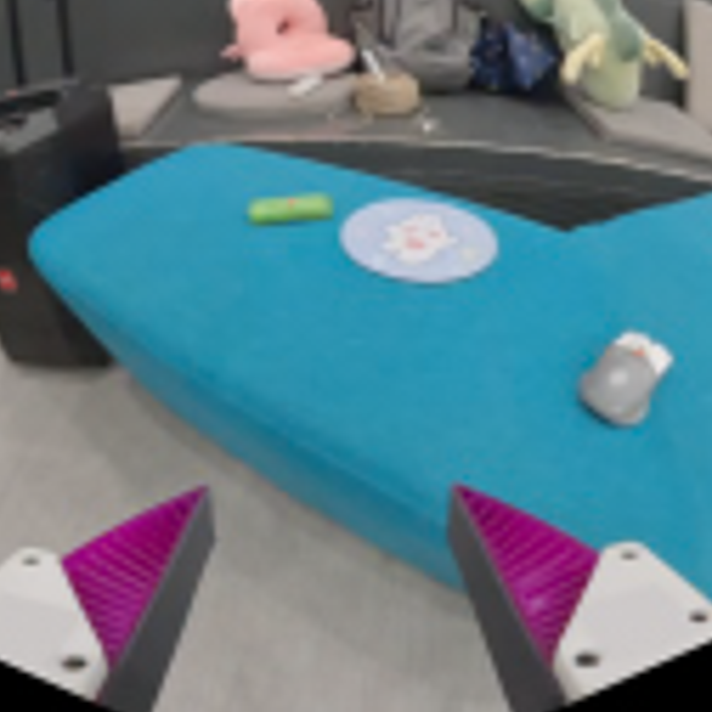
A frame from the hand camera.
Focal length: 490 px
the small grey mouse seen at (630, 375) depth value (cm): 40
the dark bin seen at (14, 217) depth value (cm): 66
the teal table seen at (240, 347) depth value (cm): 48
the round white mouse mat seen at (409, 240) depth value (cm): 62
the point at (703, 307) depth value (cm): 52
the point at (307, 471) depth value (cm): 47
